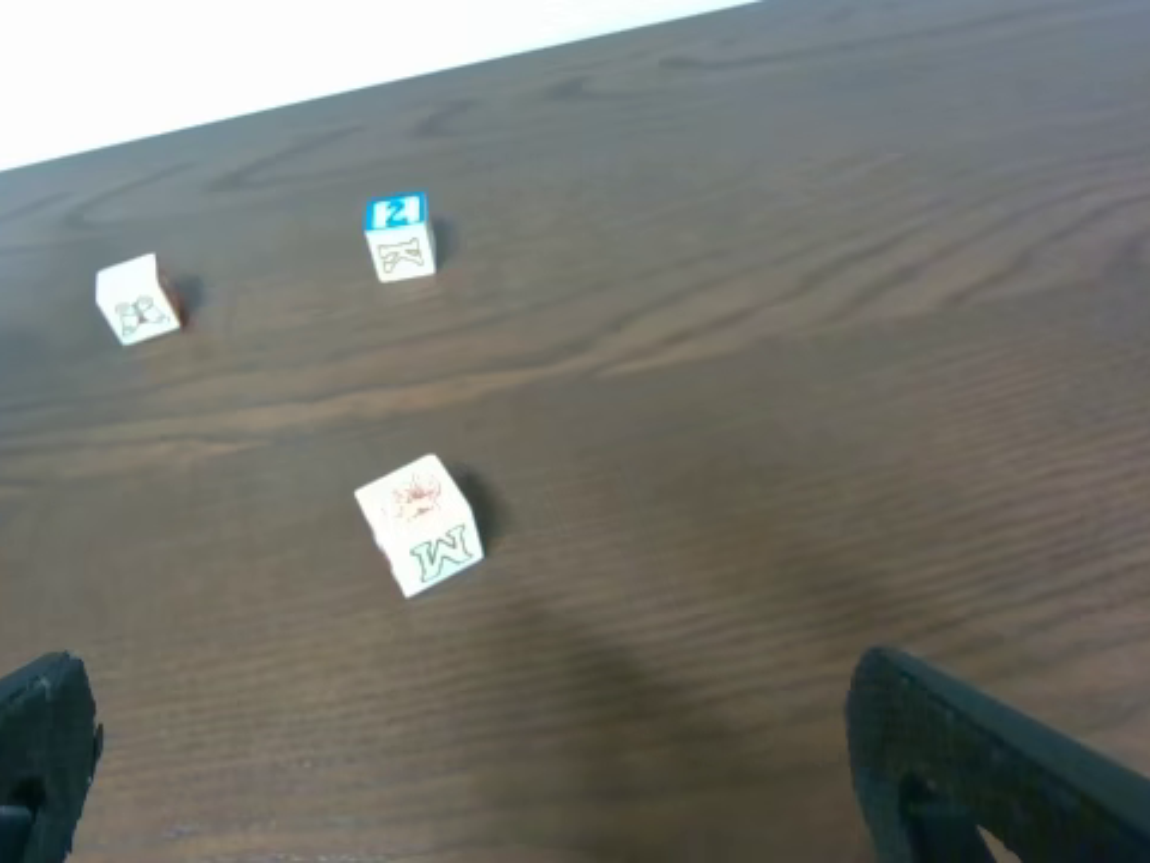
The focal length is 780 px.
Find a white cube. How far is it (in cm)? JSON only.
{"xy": [418, 528], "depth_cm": 25.0}
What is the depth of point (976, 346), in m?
0.297
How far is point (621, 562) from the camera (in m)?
0.258
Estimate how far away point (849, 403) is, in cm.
28.8
